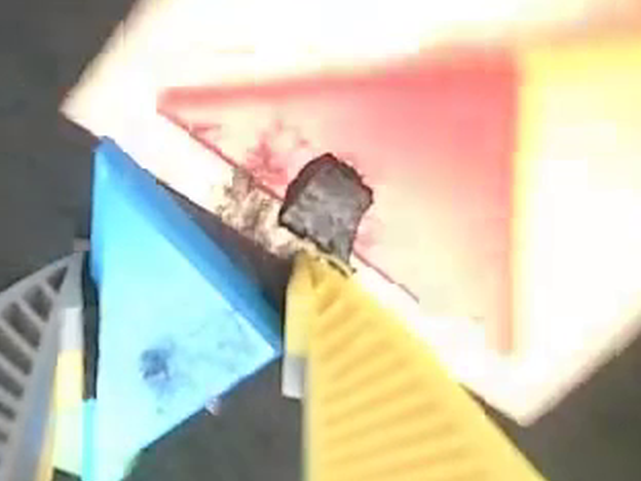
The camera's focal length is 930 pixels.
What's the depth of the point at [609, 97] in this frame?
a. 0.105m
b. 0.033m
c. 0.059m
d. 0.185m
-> d
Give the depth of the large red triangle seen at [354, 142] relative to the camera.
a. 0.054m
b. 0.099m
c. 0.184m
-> c
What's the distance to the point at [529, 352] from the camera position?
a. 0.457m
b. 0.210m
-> b
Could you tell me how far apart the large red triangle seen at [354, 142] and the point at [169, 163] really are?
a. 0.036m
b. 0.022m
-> a
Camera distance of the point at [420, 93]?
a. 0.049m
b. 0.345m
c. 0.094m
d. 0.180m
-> d
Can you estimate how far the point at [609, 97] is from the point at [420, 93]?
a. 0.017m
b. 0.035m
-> b
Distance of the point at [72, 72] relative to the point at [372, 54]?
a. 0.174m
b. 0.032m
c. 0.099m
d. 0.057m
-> d
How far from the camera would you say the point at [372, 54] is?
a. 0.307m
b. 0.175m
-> b
